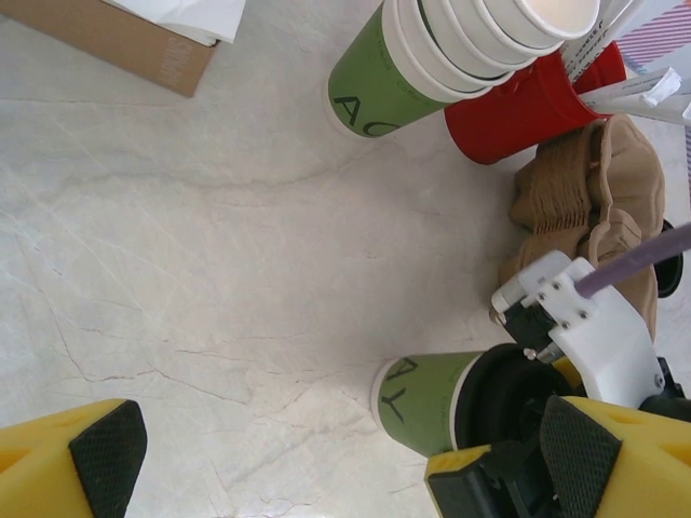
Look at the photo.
The coffee cup at pixel x=428, y=401: more than 50cm from the lens or not? Reply YES or NO.
Answer:
NO
Which of pixel x=306, y=478 and pixel x=339, y=167 is at the greater distance from the camera?
Answer:
pixel x=339, y=167
Distance from the coffee cup at pixel x=428, y=401 to pixel x=289, y=441 in centimeters?
Answer:
9.9cm
Pixel x=112, y=305: less than 40cm from camera? Reply YES or NO.
Answer:
YES
